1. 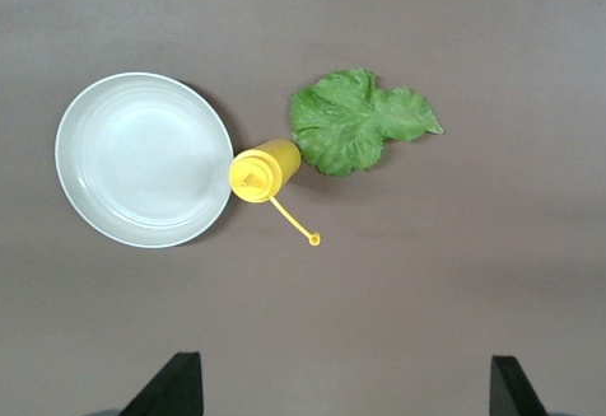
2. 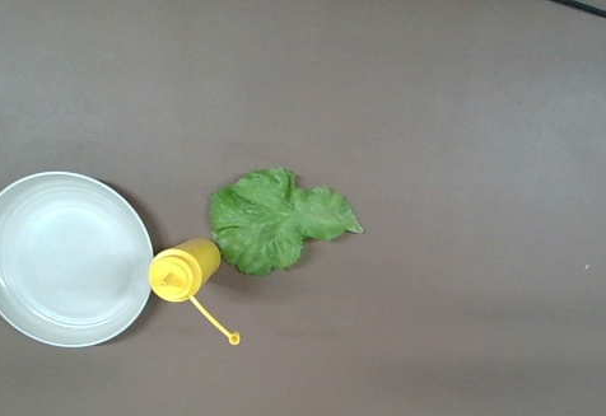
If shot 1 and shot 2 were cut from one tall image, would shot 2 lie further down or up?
Up.
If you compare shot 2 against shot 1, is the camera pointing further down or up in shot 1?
Down.
